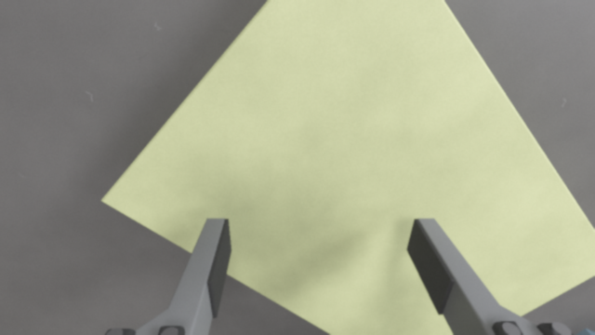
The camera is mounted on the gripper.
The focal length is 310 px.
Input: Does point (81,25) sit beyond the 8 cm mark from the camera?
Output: Yes
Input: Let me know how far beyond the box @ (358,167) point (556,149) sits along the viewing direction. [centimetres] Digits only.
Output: 3.8
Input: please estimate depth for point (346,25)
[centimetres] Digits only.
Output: 11.4
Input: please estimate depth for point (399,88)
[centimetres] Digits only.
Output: 12.7
